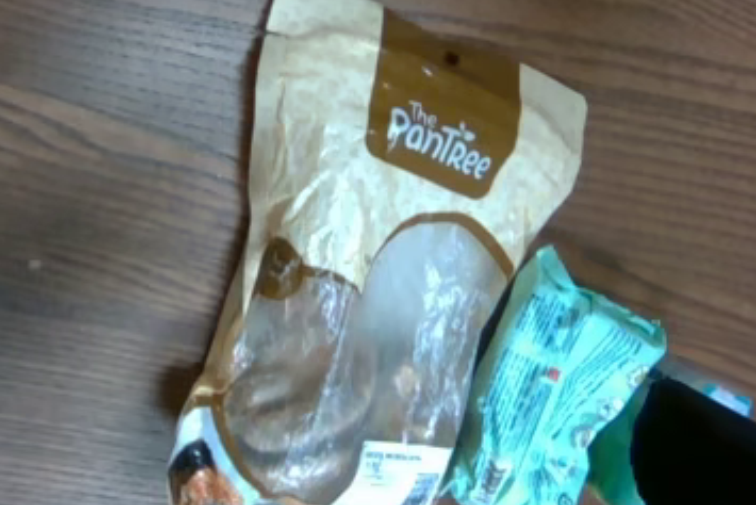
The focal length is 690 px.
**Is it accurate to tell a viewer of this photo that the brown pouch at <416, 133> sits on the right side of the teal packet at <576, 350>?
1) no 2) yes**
1

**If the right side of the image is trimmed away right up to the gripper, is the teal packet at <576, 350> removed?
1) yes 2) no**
1

